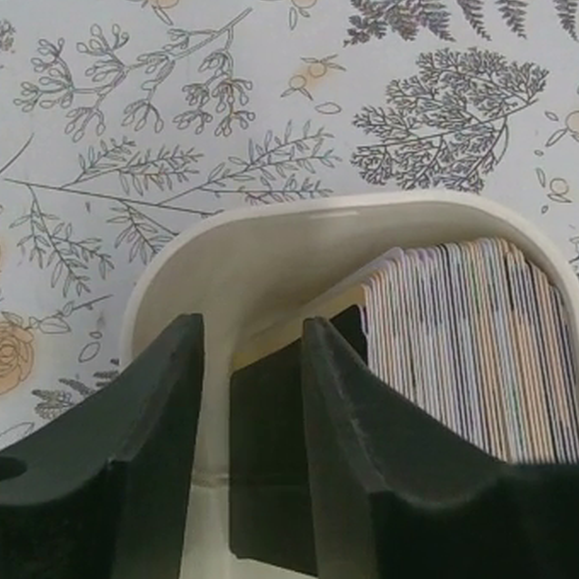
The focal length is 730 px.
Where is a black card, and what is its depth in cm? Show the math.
Pixel: (268, 453)
Edge pixels: (272, 353), (272, 564)
Size in the image = 564 − 353 = 211 px
Real size ≈ 5.6 cm
Distance from the camera = focal length × real size ÷ size in the image = 730 × 5.6 ÷ 211 = 19.4 cm
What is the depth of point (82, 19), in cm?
30.5
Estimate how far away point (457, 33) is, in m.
0.273
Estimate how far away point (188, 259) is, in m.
0.174
